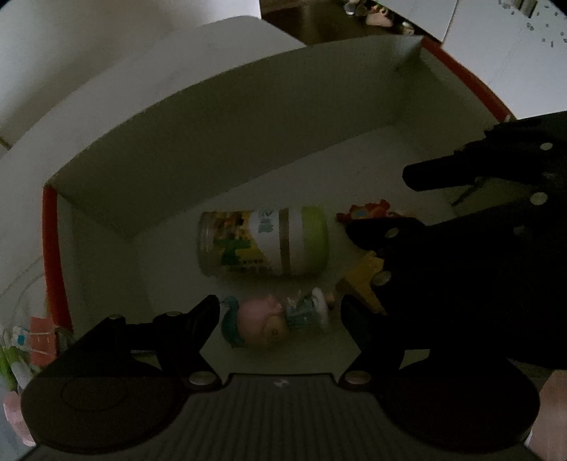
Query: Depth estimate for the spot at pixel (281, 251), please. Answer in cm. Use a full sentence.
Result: The spot at pixel (281, 251) lies at roughly 14.6 centimeters from the camera.
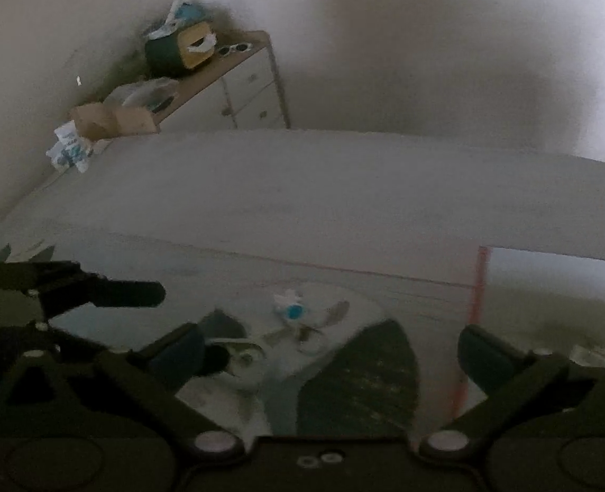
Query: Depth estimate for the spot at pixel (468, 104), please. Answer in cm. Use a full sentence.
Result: The spot at pixel (468, 104) lies at roughly 111.5 centimeters from the camera.
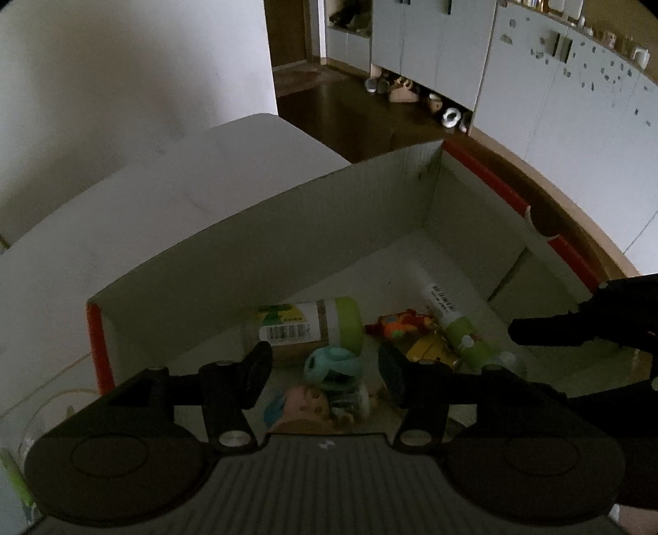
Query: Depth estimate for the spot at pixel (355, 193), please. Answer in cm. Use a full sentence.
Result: The spot at pixel (355, 193) lies at roughly 20.7 centimeters from the camera.
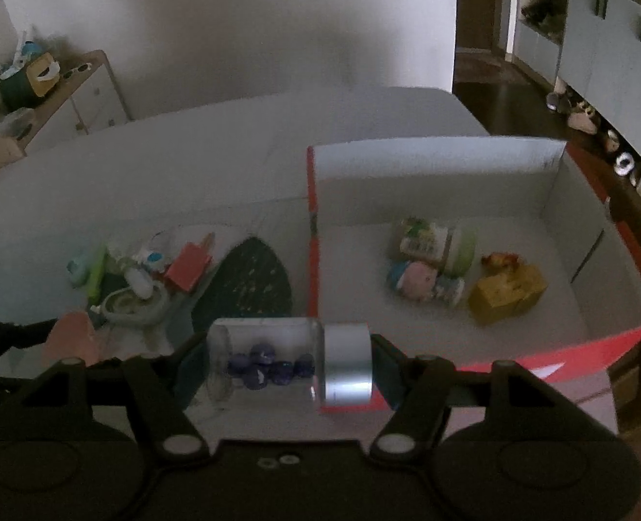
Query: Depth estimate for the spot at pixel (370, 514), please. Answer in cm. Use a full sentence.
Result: The spot at pixel (370, 514) lies at roughly 4.1 centimeters from the camera.
